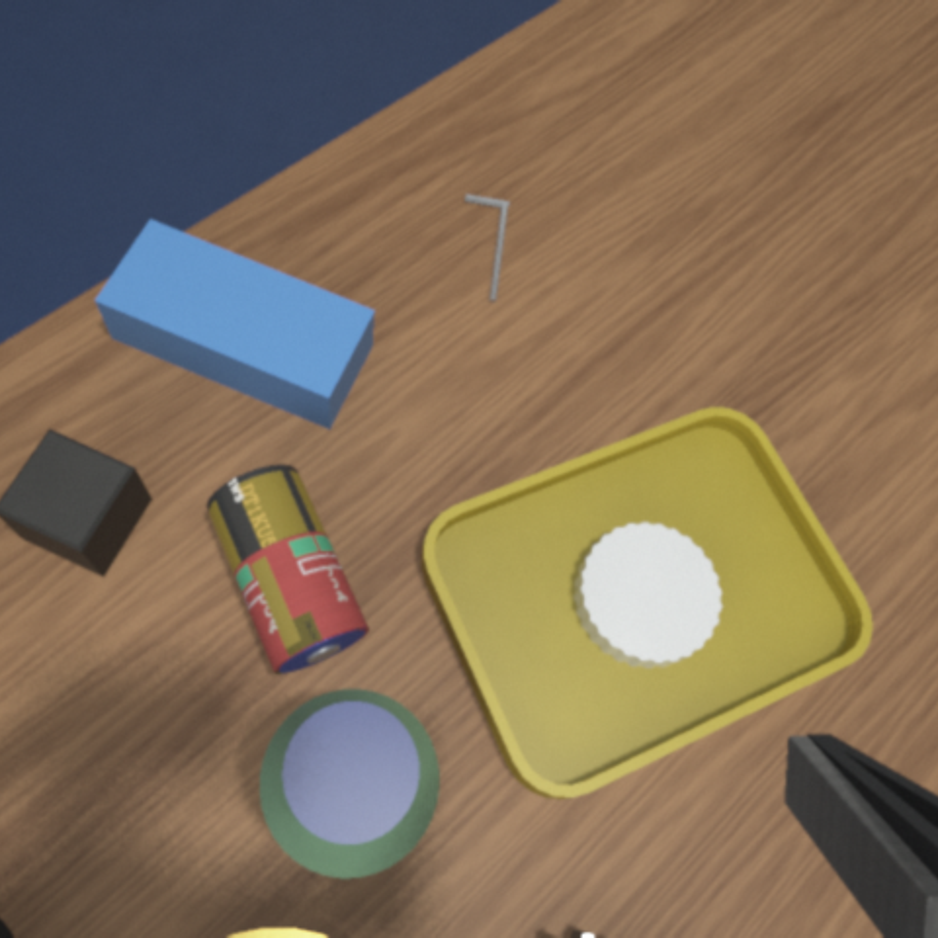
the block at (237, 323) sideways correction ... left by 2.2 inches
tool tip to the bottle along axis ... 3.3 inches
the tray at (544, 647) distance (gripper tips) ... 8.3 inches
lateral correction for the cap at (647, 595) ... right by 3.4 inches
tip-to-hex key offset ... right by 1.6 inches; up by 3.4 inches; forward by 11.2 inches
